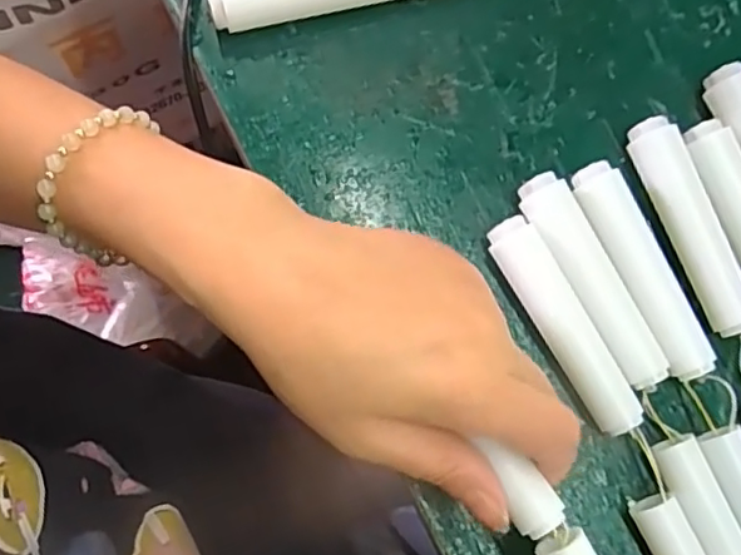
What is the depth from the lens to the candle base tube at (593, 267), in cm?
27.4
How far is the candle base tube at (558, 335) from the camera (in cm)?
27.2
